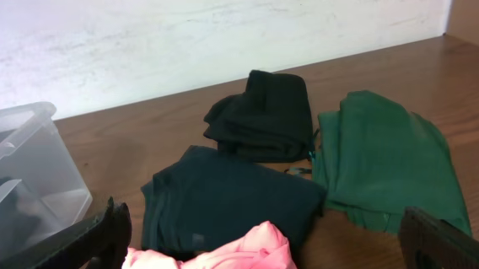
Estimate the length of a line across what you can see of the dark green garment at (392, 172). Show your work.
Physical size ≈ 13.8 cm
Opposite edges: (391, 232), (394, 102)
Size in pixels = √((394 - 391)² + (232 - 102)²) = 130 px
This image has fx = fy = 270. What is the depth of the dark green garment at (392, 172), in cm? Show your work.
Depth = focal length × physical size / size in pixels = 270 × 13.8 / 130 = 28.7 cm
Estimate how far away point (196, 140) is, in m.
0.44
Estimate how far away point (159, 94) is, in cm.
61.6
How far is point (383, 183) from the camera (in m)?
0.26
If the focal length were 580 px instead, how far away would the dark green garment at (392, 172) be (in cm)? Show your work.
Depth = focal length × physical size / size in pixels = 580 × 13.8 / 130 = 61.6 cm
